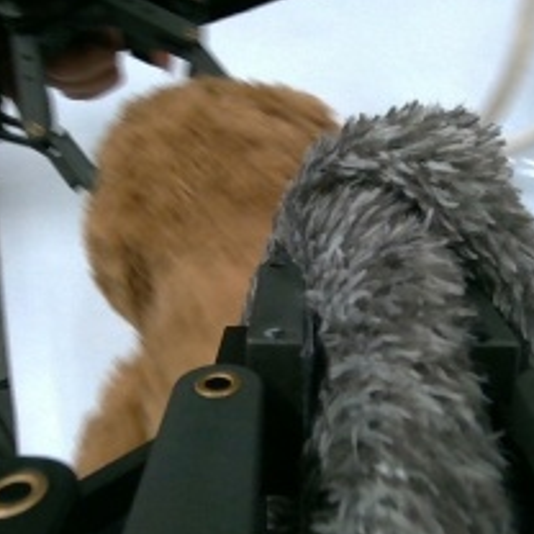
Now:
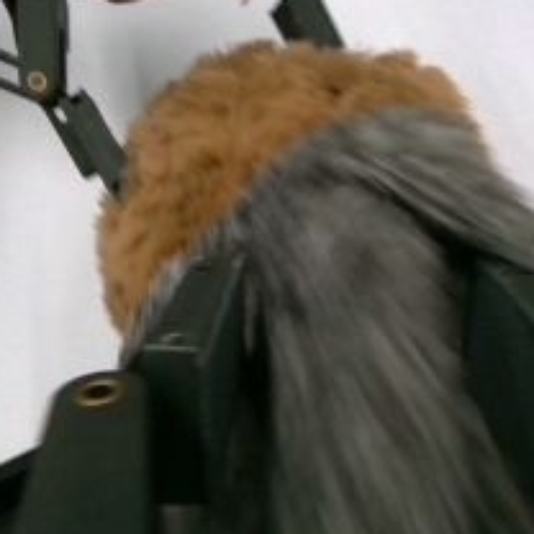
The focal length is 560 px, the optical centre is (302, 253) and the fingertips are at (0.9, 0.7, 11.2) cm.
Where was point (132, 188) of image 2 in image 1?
[104, 188]
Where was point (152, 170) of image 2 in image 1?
[117, 175]
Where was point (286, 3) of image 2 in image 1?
[192, 61]
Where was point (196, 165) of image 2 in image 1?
[148, 167]
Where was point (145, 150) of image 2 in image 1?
[110, 163]
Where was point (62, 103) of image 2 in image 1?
[54, 142]
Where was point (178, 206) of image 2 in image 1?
[141, 196]
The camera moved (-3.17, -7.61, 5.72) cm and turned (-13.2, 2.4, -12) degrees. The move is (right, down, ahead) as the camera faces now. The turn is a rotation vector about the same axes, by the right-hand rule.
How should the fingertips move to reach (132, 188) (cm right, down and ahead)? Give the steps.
Match in image 1: (104, 188)
Lens distortion: small
Without the rotation = (104, 188) rotated by (13.2, -2.4, 12) degrees = (97, 3)
Disparity in y = 3 − 188 = -185 px
Pixels from centre = 3 − 253 = -250 px
Depth = (focal length × move down − pixels from centre × move ahead) ÷ disparity = (560 × (-7.61) − (-250) × 5.72) ÷ (-185) = (-4261.6 − (-1430)) ÷ (-185) = -2831.6 ÷ (-185) = 15.3 cm
Right of the camera = (x − centre x) × depth ÷ focal length = (132 − 302) × 15.3 ÷ 560 = -4.6 cm
Down from the camera = (y − centre y) × depth ÷ focal length = (188 − 253) × 15.3 ÷ 560 = -1.8 cm
Offset = (right, down, depth) − fingertips = (-4.6, -1.8, 15.3) − (0.9, 0.7, 11.2) = (-5.5, -2.5, 4.1) cm
If I closed now, would that point be between the fingertips? no
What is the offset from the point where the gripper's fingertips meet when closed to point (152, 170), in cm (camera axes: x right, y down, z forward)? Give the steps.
Match in image 1: (117, 175)
Lens distortion: small
Without the rotation = (117, 175) rotated by (13.2, -2.4, 12) degrees = (113, -9)
Disparity in y = -9 − 170 = -179 px
Pixels from centre = -9 − 253 = -262 px
Depth = (focal length × move down − pixels from centre × move ahead) ÷ disparity = (560 × (-7.61) − (-262) × 5.72) ÷ (-179) = (-4261.6 − (-1498.64)) ÷ (-179) = -2762.96 ÷ (-179) = 15.4 cm
Right of the camera = (x − centre x) × depth ÷ focal length = (152 − 302) × 15.4 ÷ 560 = -4.1 cm
Down from the camera = (y − centre y) × depth ÷ focal length = (170 − 253) × 15.4 ÷ 560 = -2.3 cm
Offset = (right, down, depth) − fingertips = (-4.1, -2.3, 15.4) − (0.9, 0.7, 11.2) = (-5.0, -3.0, 4.2) cm
If I closed now, would that point be between the fingertips? no
